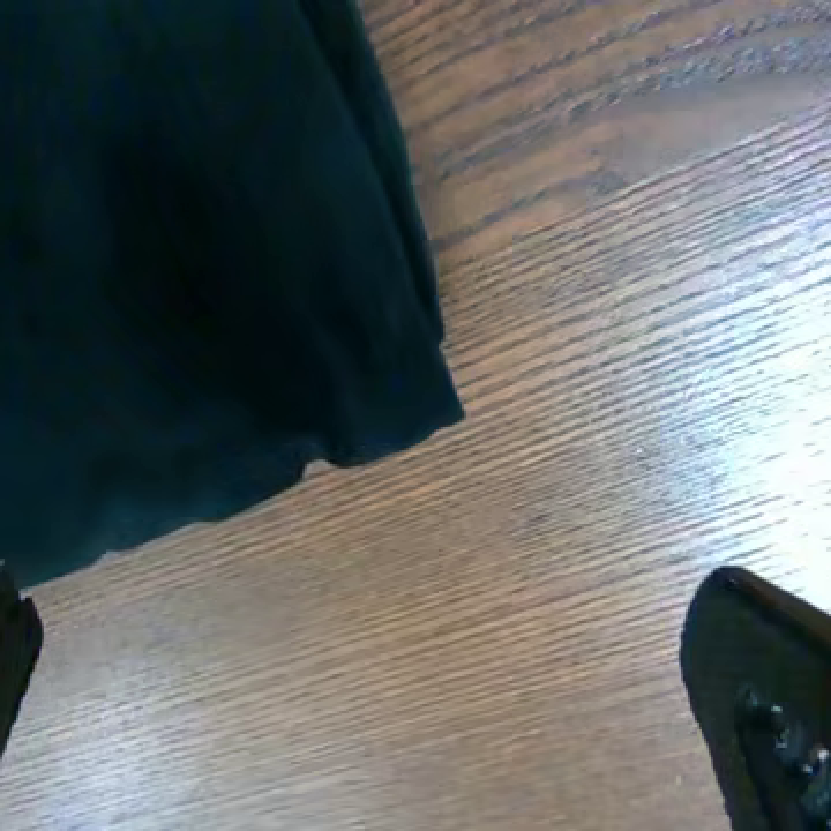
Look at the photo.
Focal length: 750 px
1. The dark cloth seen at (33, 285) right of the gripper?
No
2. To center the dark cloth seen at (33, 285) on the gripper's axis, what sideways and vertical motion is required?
0.059 m left and 0.036 m up
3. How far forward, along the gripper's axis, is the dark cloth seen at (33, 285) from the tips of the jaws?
0.060 m
